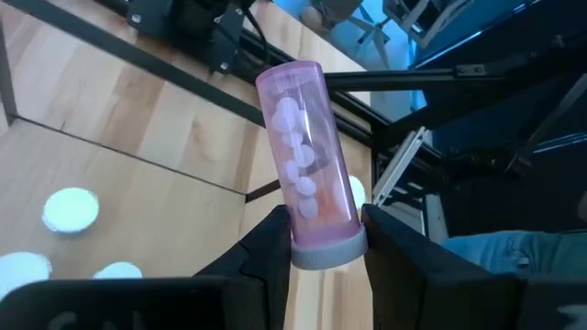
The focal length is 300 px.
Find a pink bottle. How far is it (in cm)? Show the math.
Position in the image: (328, 244)
Edges: (291, 62), (332, 266)
Size in pixels = √((332 − 291)² + (266 − 62)²) = 208 px
Actual size ≈ 6.5 cm
Depth = focal length × actual size ÷ size in pixels = 300 × 6.5 ÷ 208 = 9.4 cm
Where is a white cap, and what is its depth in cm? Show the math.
Position in the image: (315, 258)
Edges: (292, 259), (366, 241)
Size in pixels = √((366 − 292)² + (259 − 241)²) = 76 px
Actual size ≈ 2.4 cm
Depth = focal length × actual size ÷ size in pixels = 300 × 2.4 ÷ 76 = 9.5 cm
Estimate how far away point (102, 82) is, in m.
0.308
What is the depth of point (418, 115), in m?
0.471
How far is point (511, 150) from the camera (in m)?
0.569
